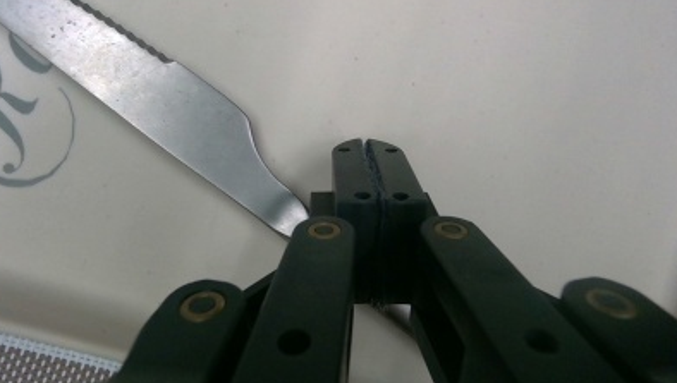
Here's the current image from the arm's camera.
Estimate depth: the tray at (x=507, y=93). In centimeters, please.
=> 12.0 cm
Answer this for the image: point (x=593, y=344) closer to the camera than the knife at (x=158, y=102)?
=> yes
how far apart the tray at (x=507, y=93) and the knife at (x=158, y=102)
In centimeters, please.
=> 10.6 cm
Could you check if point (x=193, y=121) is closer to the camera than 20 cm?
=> yes
